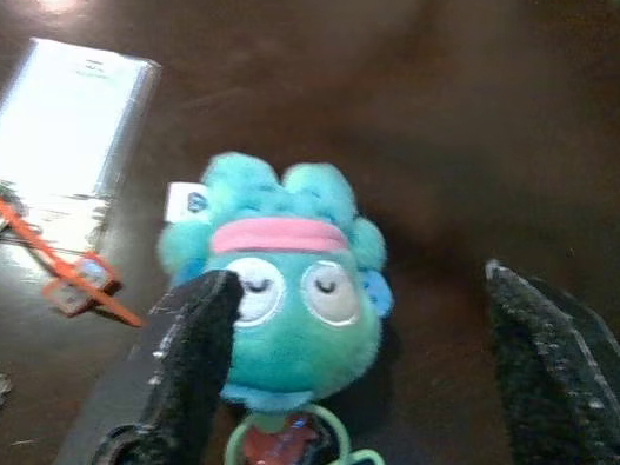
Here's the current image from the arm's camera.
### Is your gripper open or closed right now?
It's open.

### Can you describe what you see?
I see a teal plush toy with sleepy eyes and a pink headband on a dark, shiny surface, with a clear plastic item and an orange strap off to the left and my gripper's dark fingers in the foreground.

### Please report the distance between the lens and pixel x=533, y=387. Roughly is fine.
3 inches

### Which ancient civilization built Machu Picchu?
Machu Picchu was built by the Inca in the 15th century.

